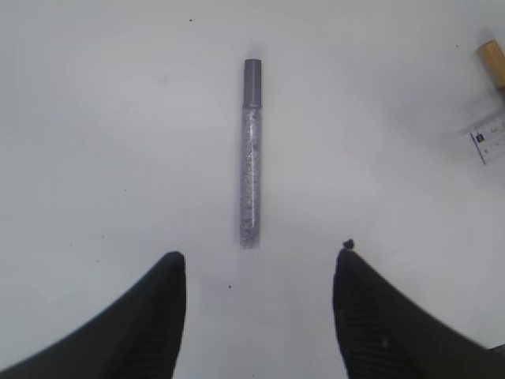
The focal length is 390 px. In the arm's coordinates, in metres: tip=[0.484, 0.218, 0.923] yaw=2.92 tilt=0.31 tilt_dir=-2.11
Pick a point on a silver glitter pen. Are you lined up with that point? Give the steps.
Silver glitter pen: at (251, 108)
Going straight down, the gripper lands at: (236, 209)
Gap right in the picture ≈ 0.010 m
Gap up in the picture ≈ 0.070 m
Picture right, in the arm's axes = (cos(yaw), sin(yaw)) = (cos(2.92), sin(2.92)) = (-0.976, 0.220)
Picture up, in the arm's axes = (-sin(yaw), cos(yaw)) = (-0.220, -0.976)
Move = gap right · picture right + gap up · picture up = 0.010 · (-0.976, 0.220) + 0.070 · (-0.220, -0.976) = (-0.025, -0.066) m
Goal = tip + move = (0.484, 0.218) + (-0.025, -0.066) = (0.459, 0.152) m
Distance to move = √((-0.025)² + (-0.066)²) = 0.071 m
Lined up (within 0.02 m)? 0.071 ≥ 0.02, so no
